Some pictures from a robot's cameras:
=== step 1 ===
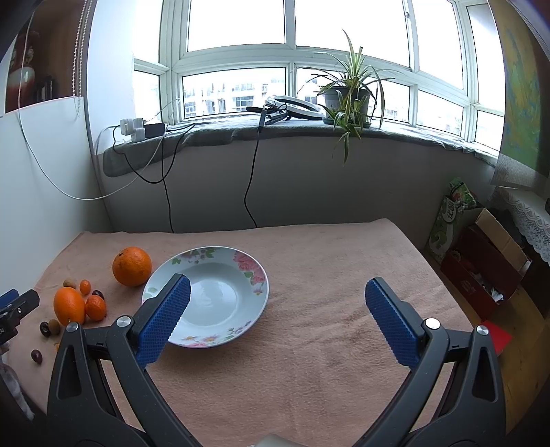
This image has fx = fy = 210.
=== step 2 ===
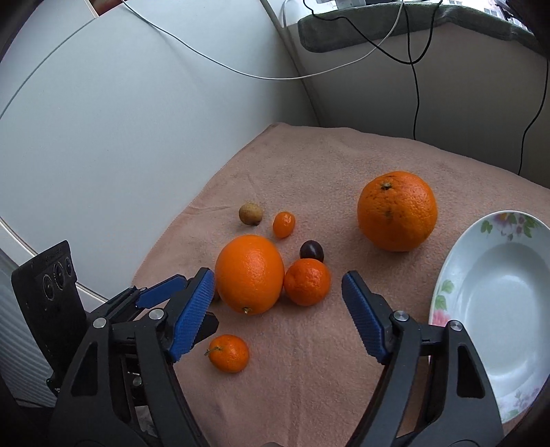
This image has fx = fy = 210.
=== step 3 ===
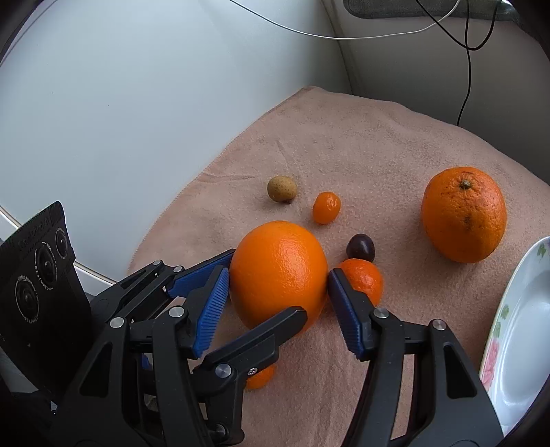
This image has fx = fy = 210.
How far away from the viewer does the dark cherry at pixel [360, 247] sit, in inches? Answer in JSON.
{"estimate_in": 5.8}
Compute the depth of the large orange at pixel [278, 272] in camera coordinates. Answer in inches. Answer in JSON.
{"estimate_in": 4.2}
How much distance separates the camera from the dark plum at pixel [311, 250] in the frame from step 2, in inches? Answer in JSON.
{"estimate_in": 7.6}
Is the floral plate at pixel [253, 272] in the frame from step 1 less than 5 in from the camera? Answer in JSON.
{"estimate": false}
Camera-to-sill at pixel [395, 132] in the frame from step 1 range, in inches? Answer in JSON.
{"estimate_in": 19.6}
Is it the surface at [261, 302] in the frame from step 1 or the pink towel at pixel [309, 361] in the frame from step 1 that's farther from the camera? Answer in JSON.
{"estimate": "surface at [261, 302] in the frame from step 1"}
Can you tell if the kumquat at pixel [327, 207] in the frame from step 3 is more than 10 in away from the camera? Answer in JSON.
{"estimate": false}
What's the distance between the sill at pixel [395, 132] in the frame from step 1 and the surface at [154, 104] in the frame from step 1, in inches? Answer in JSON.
{"estimate_in": 46.0}
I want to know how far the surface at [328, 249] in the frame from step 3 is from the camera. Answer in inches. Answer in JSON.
{"estimate_in": 6.9}
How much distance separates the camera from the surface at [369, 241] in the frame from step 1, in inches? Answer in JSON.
{"estimate_in": 15.3}
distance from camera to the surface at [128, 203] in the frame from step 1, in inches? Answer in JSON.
{"estimate_in": 21.0}
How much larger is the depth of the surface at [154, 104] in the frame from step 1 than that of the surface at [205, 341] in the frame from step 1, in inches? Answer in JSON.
{"estimate_in": 28.3}
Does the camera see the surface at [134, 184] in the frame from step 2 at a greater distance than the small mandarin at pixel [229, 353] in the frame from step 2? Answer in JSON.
{"estimate": true}
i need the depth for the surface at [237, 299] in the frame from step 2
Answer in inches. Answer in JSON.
{"estimate_in": 6.2}
